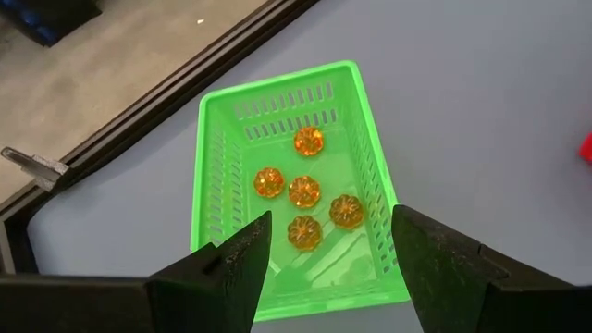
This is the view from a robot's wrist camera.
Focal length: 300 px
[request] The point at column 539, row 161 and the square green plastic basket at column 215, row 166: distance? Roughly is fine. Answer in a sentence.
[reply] Measured point to point, the point at column 539, row 161 and the square green plastic basket at column 215, row 166 are 23 centimetres apart.
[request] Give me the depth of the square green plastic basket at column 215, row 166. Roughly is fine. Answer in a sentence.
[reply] The distance between the lens and the square green plastic basket at column 215, row 166 is 21 centimetres.
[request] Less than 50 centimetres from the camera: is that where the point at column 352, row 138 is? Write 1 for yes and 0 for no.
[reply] 1
